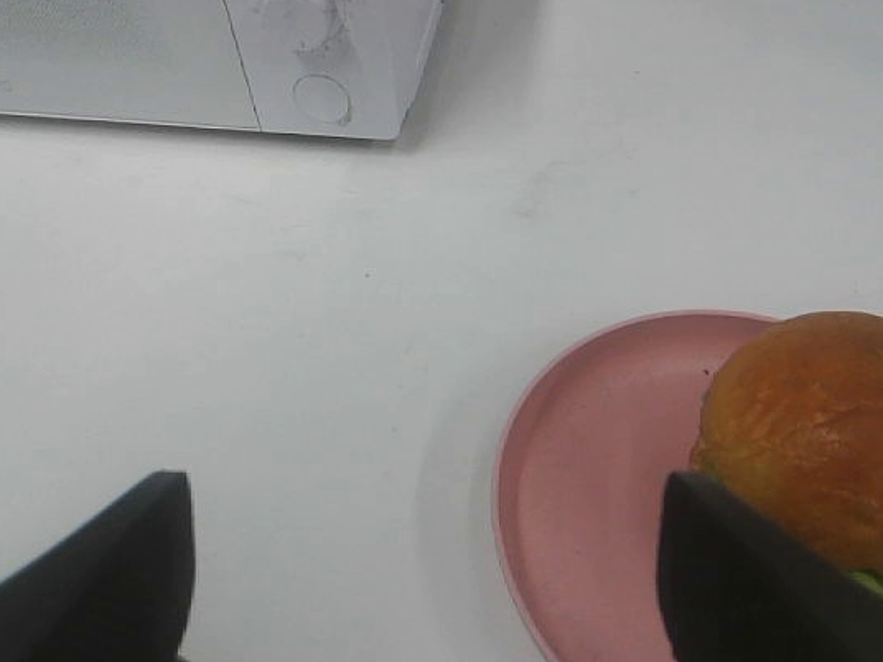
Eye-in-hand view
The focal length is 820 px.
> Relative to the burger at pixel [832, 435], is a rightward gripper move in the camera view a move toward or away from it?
toward
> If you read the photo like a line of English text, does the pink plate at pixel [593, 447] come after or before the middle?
after
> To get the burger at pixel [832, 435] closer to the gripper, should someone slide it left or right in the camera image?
left
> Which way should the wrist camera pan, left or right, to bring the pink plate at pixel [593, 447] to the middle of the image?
right
